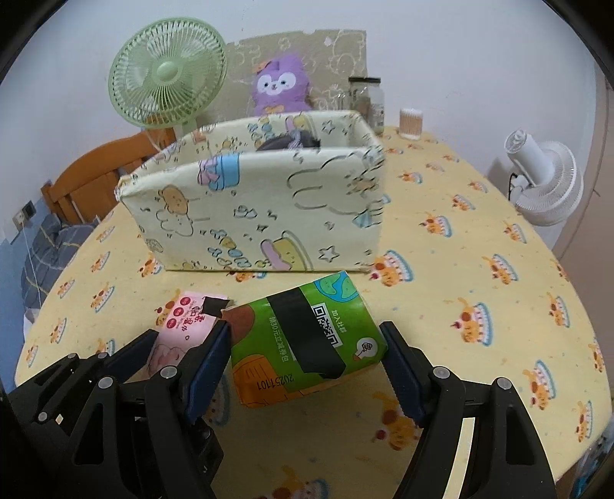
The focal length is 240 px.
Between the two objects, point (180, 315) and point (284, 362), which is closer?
point (284, 362)

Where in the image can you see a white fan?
(545,180)

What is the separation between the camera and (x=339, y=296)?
0.384 feet

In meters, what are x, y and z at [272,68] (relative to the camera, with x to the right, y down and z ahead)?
(-0.076, -0.449, 0.407)

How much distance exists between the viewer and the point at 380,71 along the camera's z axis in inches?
16.88

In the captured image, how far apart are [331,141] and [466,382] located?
25.3 cm

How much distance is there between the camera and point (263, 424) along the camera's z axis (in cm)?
10.9

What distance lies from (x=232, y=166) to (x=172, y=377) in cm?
11.1

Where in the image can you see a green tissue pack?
(307, 338)

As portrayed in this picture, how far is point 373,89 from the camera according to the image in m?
0.386

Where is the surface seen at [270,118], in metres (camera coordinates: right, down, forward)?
(-0.039, -0.163, 0.229)

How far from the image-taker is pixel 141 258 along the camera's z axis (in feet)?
0.743

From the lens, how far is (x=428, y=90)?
0.441m

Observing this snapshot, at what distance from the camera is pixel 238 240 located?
163 millimetres

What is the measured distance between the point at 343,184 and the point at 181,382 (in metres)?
0.123

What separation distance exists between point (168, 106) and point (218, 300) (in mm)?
357

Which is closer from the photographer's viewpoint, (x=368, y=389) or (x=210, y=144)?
(x=368, y=389)

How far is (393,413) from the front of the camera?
106 mm

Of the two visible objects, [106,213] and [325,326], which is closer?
[325,326]

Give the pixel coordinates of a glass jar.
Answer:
[367, 100]

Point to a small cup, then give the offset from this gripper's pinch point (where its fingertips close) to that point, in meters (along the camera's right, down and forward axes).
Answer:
[411, 123], offset (0.236, -0.348, 0.294)
